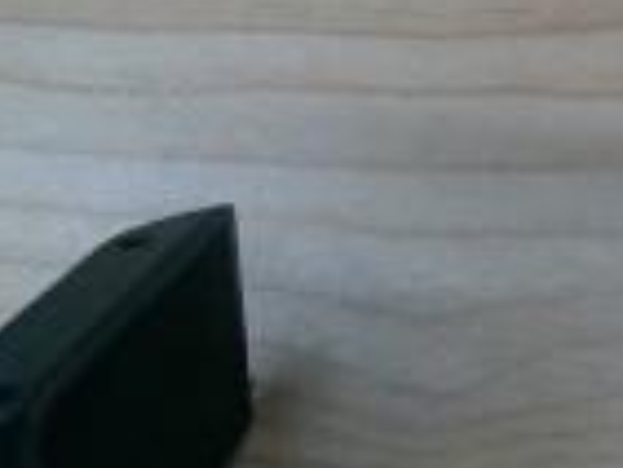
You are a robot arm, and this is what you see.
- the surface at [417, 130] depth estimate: 12cm
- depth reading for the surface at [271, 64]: 13cm
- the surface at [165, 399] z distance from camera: 8cm
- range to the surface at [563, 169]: 11cm
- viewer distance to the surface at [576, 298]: 10cm
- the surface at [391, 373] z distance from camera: 10cm
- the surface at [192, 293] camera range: 8cm
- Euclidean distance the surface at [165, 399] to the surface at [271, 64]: 6cm
